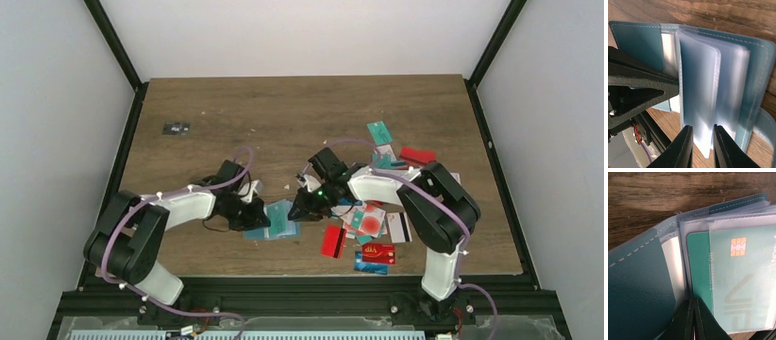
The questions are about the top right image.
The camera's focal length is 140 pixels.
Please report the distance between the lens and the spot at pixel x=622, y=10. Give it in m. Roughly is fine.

Approximately 0.22 m.

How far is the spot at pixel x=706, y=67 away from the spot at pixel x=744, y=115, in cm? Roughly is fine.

Close to 4 cm.

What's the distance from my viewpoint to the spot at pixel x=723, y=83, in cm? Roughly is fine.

Roughly 9 cm.

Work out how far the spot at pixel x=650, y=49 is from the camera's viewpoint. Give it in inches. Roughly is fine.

5 in.

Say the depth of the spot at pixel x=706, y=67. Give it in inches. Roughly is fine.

3 in or so.

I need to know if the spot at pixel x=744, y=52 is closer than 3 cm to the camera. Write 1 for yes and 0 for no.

0

